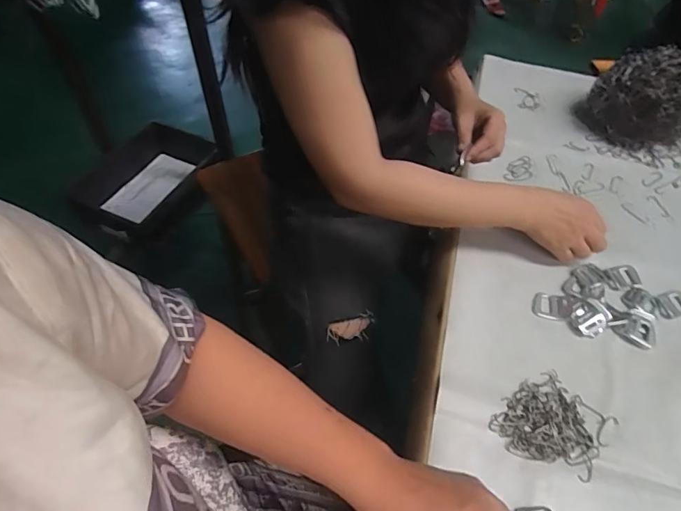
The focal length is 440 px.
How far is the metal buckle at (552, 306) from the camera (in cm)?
53.6
